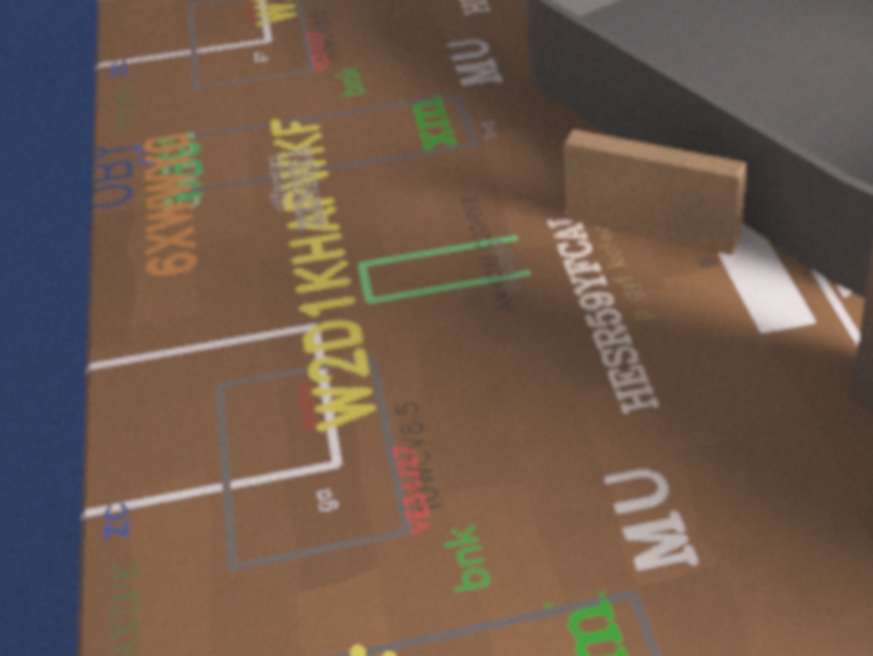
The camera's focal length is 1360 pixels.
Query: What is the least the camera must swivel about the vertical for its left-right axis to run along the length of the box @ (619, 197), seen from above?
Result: 25 degrees
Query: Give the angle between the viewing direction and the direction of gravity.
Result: 49 degrees
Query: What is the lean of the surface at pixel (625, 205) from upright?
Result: 0 degrees
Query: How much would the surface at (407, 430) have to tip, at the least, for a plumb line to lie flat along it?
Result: 90 degrees
